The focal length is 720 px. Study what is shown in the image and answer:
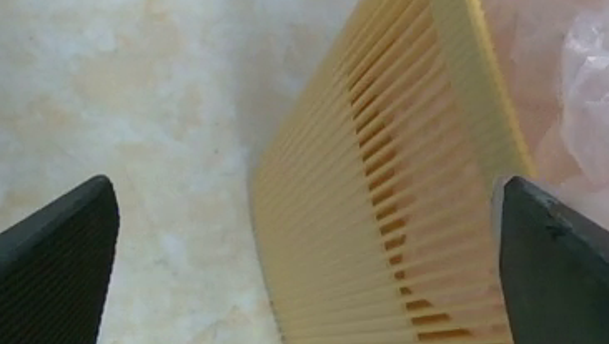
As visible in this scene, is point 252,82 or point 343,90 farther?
point 252,82

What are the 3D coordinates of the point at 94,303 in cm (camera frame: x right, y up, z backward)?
(-4.0, -2.5, -13.9)

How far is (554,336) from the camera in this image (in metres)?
0.117

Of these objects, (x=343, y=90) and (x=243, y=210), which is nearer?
(x=343, y=90)

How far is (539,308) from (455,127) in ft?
0.283

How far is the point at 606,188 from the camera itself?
0.181 meters

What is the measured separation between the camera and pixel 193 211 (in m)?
0.450

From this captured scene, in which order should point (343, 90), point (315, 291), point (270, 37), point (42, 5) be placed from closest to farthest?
point (343, 90), point (315, 291), point (42, 5), point (270, 37)

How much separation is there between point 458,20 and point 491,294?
0.080 meters

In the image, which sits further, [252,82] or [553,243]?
[252,82]

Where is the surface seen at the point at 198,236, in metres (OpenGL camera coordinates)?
(-0.065, -0.039, -0.447)

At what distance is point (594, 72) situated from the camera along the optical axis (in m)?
0.183

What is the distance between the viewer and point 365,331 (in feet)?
1.027

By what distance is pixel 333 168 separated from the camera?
30.4cm

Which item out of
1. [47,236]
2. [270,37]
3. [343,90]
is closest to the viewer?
[47,236]

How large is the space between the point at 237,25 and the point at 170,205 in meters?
0.135

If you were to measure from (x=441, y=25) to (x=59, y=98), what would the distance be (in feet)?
1.014

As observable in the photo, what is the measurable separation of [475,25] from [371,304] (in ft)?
0.493

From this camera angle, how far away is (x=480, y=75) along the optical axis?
7.07 inches

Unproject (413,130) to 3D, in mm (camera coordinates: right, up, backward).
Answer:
(35, 14, -231)

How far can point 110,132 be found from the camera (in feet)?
1.464

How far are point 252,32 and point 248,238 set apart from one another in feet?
0.470

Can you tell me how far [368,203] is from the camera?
0.279 m
